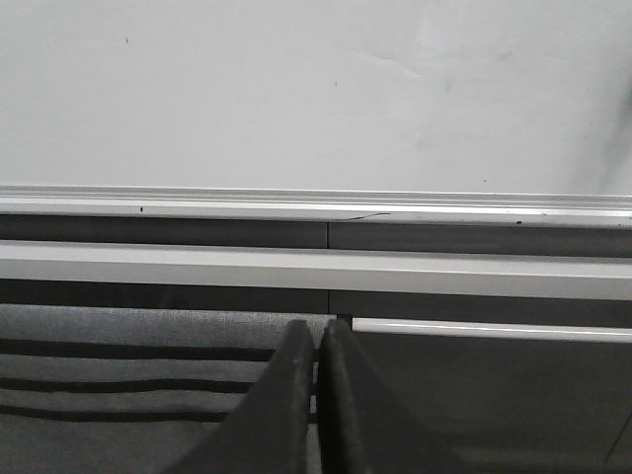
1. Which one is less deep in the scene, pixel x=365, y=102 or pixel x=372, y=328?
Pixel x=365, y=102.
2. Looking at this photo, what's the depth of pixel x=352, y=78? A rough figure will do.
Around 227 mm.
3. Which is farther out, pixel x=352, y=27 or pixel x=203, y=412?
Pixel x=203, y=412.
